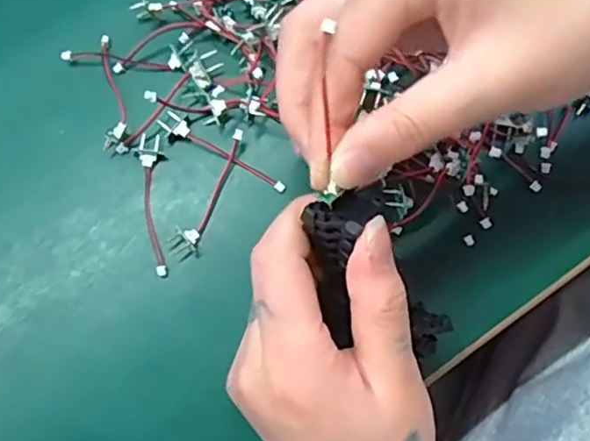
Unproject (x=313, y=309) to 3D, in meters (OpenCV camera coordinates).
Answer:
(0.006, 0.030, 0.208)

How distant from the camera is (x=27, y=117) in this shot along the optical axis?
0.992ft

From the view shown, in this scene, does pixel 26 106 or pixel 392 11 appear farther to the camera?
pixel 26 106

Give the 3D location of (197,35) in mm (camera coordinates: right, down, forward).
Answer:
(-49, -94, 313)

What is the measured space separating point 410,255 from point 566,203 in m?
0.08

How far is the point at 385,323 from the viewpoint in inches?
8.25

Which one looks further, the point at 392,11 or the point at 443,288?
the point at 443,288

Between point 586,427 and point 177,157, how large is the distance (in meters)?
0.26

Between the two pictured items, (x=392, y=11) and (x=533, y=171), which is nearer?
(x=392, y=11)

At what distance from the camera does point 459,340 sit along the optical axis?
0.28 meters

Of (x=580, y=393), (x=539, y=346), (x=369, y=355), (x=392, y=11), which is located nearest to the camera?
(x=392, y=11)

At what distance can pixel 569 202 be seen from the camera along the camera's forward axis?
294 mm

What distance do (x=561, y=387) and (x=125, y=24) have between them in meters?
0.32

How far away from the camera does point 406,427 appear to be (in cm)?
21.6

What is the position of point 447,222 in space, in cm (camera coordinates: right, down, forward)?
(7.2, 0.1, 28.9)

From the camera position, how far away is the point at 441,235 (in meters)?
0.29

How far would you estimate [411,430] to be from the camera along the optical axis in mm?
218

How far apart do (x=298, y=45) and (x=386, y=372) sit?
0.12m

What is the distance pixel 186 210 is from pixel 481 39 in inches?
6.30

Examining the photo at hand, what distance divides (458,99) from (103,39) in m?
0.20

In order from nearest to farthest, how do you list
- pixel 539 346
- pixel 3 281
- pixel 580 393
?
pixel 3 281 < pixel 580 393 < pixel 539 346

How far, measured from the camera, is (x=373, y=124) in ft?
0.64

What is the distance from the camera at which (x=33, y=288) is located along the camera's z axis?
28.6 cm
